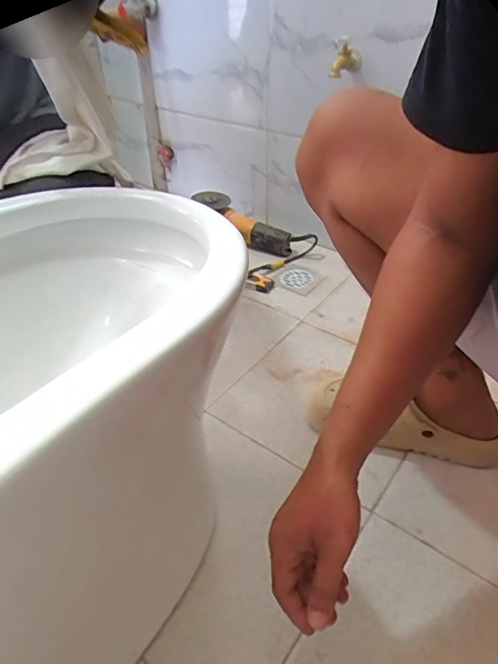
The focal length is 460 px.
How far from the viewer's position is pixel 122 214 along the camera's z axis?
1.637ft

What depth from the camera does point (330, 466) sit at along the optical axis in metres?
0.406

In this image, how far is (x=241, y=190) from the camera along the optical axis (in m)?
1.166

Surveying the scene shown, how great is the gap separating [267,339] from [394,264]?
0.460m

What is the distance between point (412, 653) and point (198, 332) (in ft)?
1.416

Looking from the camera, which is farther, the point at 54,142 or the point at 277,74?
the point at 277,74

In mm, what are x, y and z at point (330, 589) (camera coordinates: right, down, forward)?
(70, 219, 389)

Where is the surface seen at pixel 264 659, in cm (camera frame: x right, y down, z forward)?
(1.6, 34.7, 48.4)

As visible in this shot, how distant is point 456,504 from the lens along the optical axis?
24.33 inches

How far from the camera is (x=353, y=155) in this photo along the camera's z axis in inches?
19.24

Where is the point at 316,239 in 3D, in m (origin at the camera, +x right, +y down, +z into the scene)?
(0.162, -0.220, 1.087)

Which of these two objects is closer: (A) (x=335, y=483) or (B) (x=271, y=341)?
(A) (x=335, y=483)

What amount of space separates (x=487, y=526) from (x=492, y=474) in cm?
8.5

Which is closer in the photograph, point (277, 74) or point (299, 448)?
point (299, 448)

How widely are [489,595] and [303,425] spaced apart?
0.313m

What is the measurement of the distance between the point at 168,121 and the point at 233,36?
1.277ft

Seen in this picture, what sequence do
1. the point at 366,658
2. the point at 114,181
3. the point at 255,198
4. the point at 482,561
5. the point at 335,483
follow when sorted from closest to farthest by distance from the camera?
the point at 335,483, the point at 366,658, the point at 482,561, the point at 114,181, the point at 255,198

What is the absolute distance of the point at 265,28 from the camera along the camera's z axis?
2.989ft

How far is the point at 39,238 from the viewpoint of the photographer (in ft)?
1.600

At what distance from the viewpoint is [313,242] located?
109.9cm

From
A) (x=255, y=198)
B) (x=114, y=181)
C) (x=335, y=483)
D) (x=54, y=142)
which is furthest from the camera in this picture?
(x=255, y=198)

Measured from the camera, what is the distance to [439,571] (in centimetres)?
54.5

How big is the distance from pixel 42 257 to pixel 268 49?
687 millimetres
